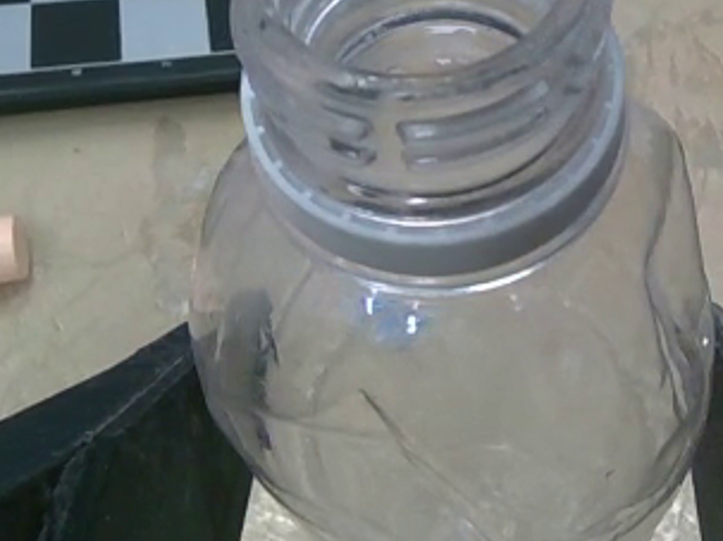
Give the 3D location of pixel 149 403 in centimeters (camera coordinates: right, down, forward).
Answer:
(-2.2, 1.4, 10.6)

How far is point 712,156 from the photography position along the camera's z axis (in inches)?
16.10

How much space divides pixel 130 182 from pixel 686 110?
0.250 meters

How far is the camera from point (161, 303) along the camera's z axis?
0.377 metres

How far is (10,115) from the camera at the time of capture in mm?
410

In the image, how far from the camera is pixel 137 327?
1.225ft

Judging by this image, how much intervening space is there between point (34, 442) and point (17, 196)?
0.319m

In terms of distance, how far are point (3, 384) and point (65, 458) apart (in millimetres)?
290

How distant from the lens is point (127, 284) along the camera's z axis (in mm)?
380

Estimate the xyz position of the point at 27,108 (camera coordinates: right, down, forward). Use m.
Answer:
(-0.133, -0.067, 0.398)

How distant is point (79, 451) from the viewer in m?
0.094

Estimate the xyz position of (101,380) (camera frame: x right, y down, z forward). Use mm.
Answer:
(-29, 12, 115)

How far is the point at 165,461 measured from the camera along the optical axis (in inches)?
4.37

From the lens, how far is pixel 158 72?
398mm

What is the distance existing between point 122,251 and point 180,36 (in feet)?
0.311

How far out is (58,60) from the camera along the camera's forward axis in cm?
40.0
